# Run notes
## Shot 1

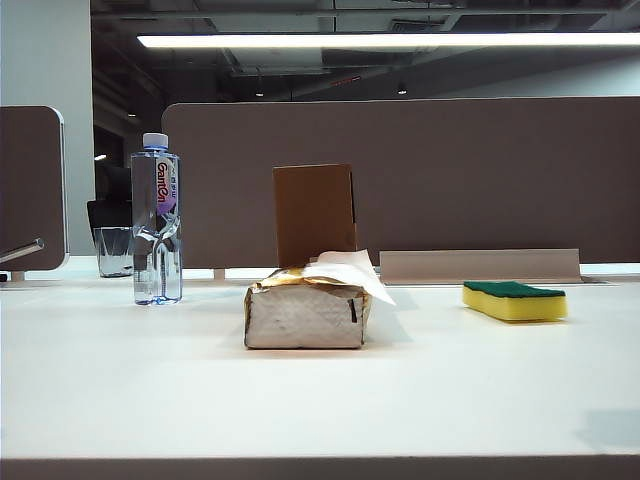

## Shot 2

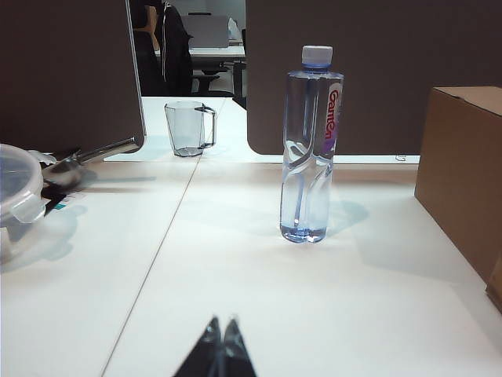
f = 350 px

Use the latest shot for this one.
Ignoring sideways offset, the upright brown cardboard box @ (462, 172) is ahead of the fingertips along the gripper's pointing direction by thirty-three centimetres.
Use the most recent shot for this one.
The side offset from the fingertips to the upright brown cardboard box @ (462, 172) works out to twenty-five centimetres to the right.
